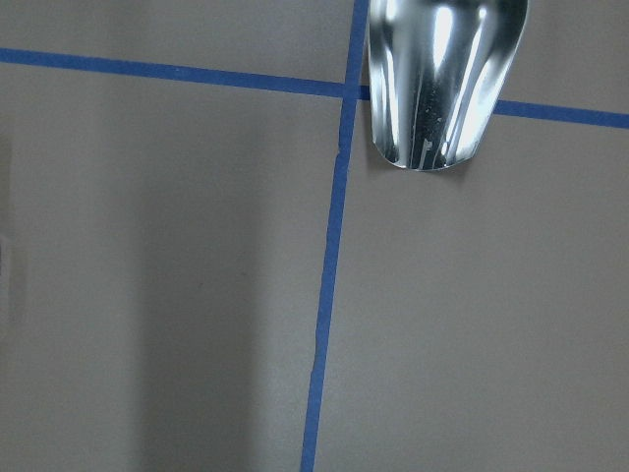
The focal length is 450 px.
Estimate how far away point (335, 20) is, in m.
0.317
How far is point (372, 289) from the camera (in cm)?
33.3
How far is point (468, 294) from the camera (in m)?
0.332
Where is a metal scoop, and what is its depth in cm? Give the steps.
Position in the image: (442, 54)
Opposite edges: (371, 85), (501, 85)
Apparent size = 501 - 371 = 130 px
Actual size ≈ 8.5 cm
Depth = focal length · actual size / apparent size = 450 · 8.5 / 130 = 29.4 cm
